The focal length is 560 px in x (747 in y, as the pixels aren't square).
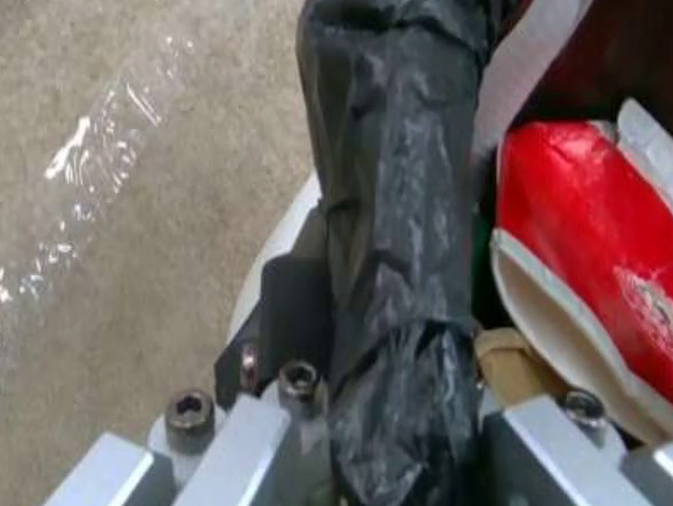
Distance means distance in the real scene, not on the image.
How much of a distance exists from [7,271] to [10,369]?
0.168 feet

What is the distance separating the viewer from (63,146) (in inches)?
15.74

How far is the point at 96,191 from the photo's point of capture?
1.314 ft

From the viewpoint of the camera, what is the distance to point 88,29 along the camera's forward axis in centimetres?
43.4

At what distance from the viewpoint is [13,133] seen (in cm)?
38.8

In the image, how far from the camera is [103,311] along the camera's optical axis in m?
0.379

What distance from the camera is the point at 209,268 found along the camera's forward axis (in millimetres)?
417

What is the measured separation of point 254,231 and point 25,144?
175 mm

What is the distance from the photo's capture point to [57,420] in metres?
0.349

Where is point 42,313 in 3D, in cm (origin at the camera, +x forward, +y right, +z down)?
(36.3, -19.9, 3.1)

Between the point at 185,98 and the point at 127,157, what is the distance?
63 millimetres

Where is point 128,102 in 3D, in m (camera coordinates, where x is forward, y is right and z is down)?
(0.430, -0.165, -0.090)

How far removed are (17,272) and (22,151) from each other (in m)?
0.070

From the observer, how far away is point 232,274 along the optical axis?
42.3cm

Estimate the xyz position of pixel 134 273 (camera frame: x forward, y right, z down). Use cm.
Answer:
(39.4, -14.7, 1.1)

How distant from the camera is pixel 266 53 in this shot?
1.619ft

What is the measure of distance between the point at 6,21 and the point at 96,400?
0.764ft
